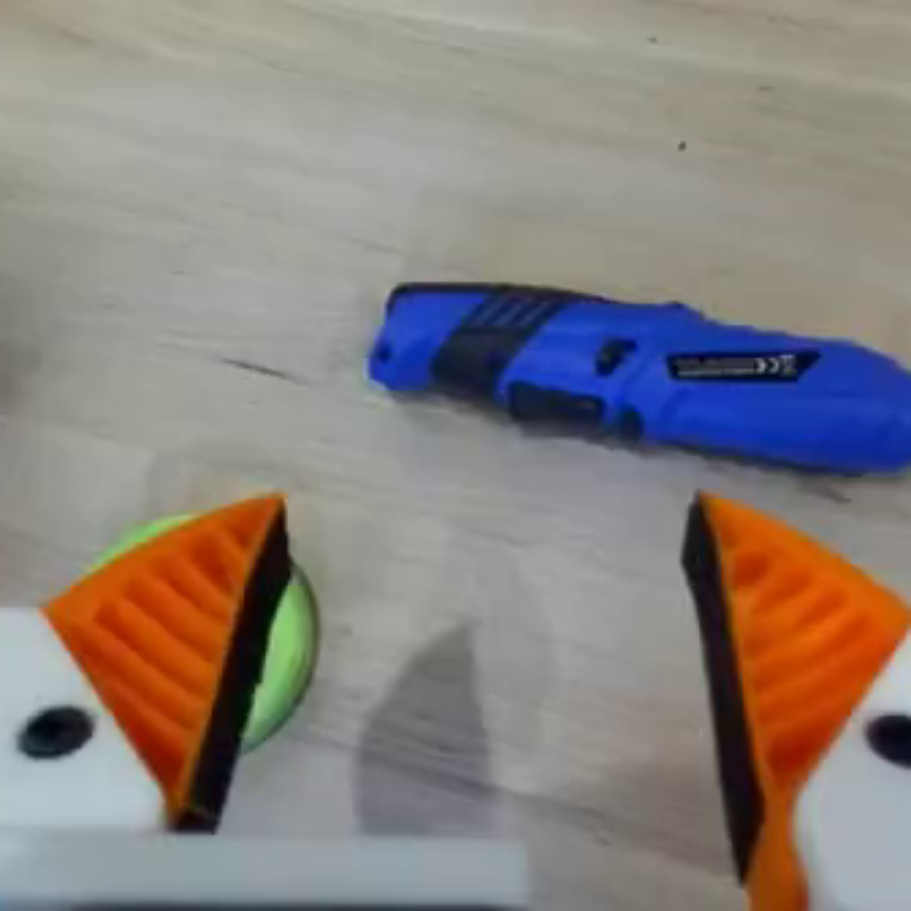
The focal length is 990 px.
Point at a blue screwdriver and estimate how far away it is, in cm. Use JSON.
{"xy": [657, 367], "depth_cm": 34.9}
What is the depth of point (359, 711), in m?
0.360
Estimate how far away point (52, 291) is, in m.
0.427
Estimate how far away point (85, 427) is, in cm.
40.4
